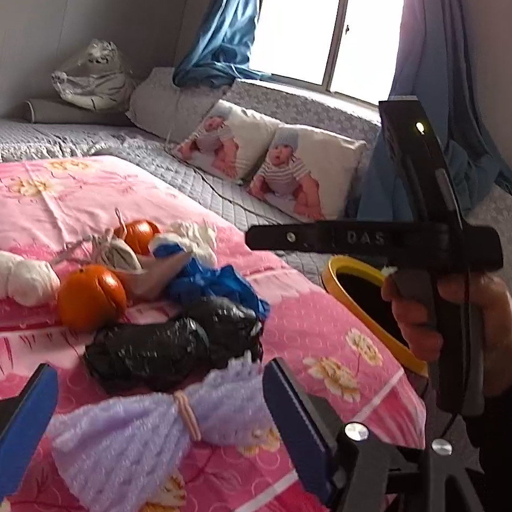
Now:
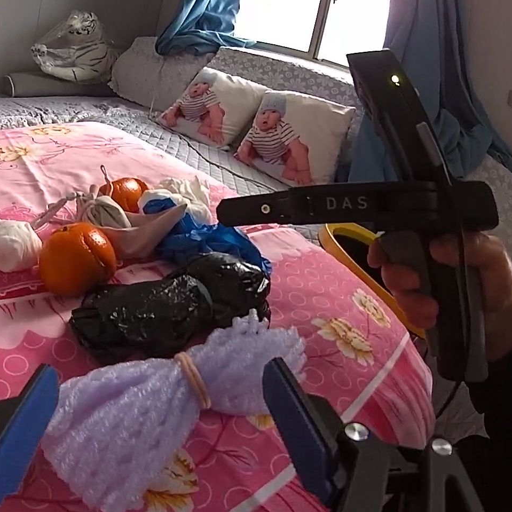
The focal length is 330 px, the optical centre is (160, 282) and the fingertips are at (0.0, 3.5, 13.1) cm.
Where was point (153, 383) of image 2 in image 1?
[153, 419]
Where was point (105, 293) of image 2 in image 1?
[115, 331]
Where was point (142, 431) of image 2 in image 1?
[141, 459]
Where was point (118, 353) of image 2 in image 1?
[125, 385]
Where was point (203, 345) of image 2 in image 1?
[199, 386]
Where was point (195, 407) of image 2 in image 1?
[188, 440]
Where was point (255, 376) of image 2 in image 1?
[242, 418]
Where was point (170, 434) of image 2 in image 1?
[164, 462]
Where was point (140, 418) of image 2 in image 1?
[140, 448]
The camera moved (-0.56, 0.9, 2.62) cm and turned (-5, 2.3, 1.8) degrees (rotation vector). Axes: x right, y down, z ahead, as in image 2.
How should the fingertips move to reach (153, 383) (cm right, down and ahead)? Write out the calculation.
Match in image 1: (153, 419)
Lens distortion: small
Corrected for the turn = (153, 419) rotated by (5, -2.3, -1.8) degrees = (144, 387)
Parallax in x = 144 - 153 = -9 px, too small to triangulate
Depth by eye: about 12.3 cm
Right of the camera = (x - centre x) * depth / focal length = (153 - 160) * 12.3 / 330 = -0.3 cm
Down from the camera = (y - centre y) * depth / focal length = (383 - 282) * 12.3 / 330 = 3.8 cm
Offset = (right, down, depth) - fingertips = (-0.3, 3.8, 12.3) - (0.0, 3.5, 13.1) = (-0.3, 0.3, -0.8) cm
Would closing now pinch that exact spot? yes
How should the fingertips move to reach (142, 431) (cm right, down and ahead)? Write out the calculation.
Match in image 1: (141, 459)
Lens distortion: too large to triangulate
Depth by eye: about 11.3 cm
Right of the camera: about -0.7 cm
Down from the camera: about 5.5 cm
Offset = (right, down, depth) - fingertips = (-0.7, 5.5, 11.3) - (0.0, 3.5, 13.1) = (-0.7, 2.0, -1.8) cm
Would closing now pinch that exact spot? maybe
